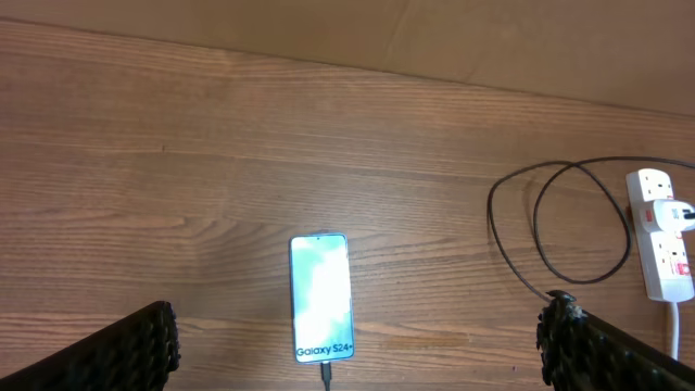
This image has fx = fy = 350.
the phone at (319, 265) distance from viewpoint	47cm
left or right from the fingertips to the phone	left
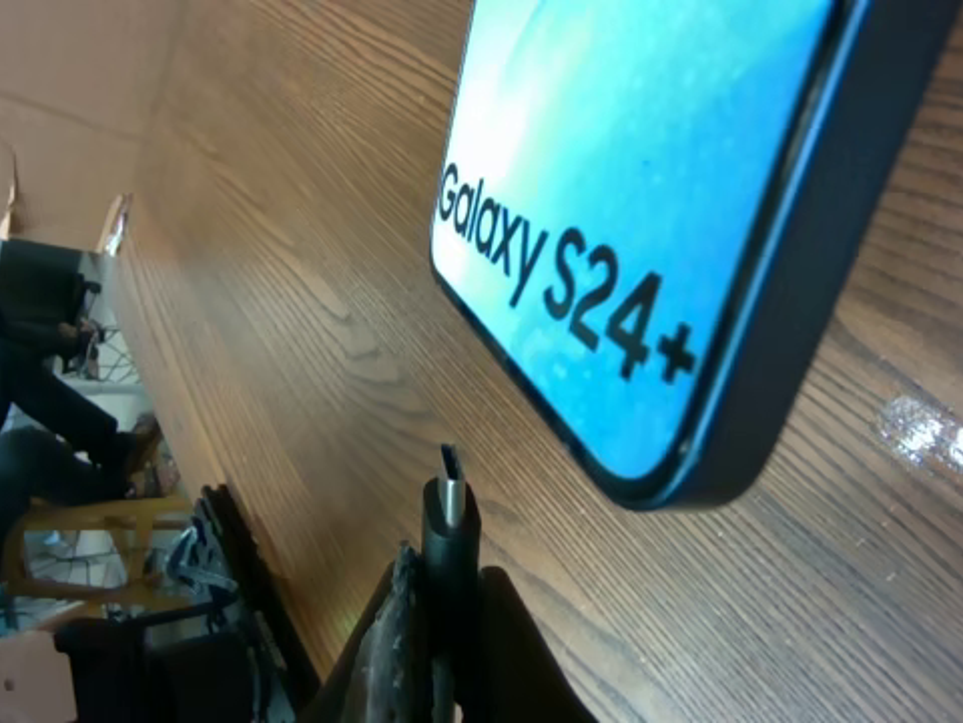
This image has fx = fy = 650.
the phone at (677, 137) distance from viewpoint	5cm
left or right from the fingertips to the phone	right
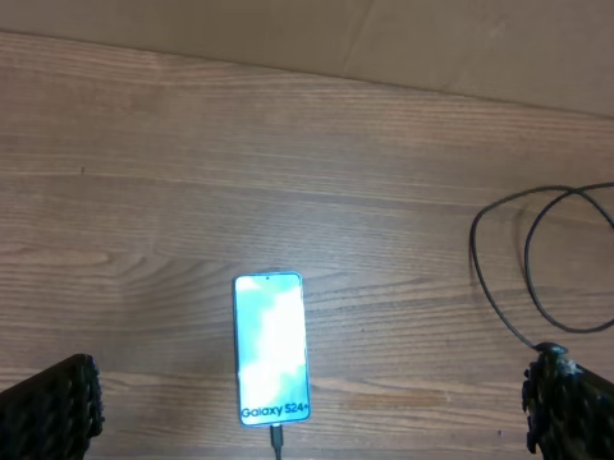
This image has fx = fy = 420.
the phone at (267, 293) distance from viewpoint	46cm
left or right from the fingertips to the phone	left
